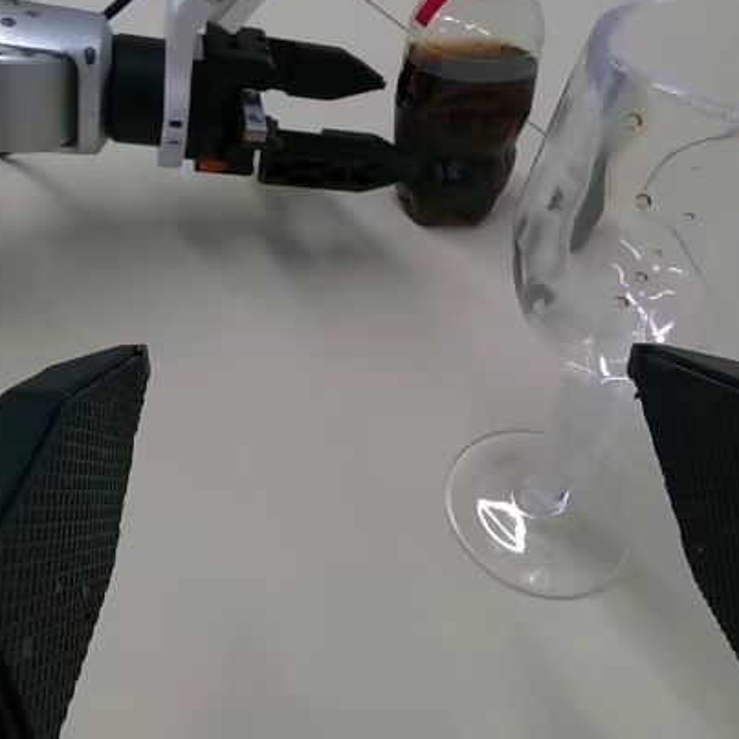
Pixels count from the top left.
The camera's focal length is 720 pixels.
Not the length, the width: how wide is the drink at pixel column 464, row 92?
about 5.9 centimetres

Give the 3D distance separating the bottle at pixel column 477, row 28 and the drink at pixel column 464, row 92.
about 2.9 centimetres

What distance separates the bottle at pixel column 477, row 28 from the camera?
about 32.0 centimetres

